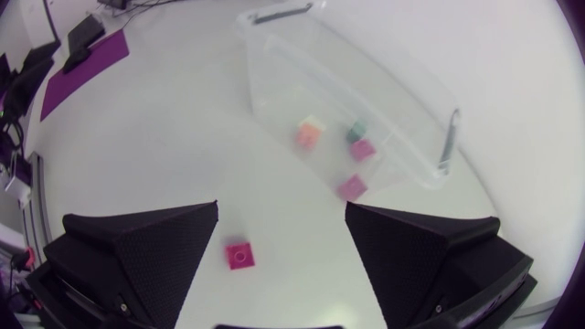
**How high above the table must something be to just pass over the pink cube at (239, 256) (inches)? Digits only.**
1.1

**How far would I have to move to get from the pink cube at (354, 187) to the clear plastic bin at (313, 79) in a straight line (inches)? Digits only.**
6.0

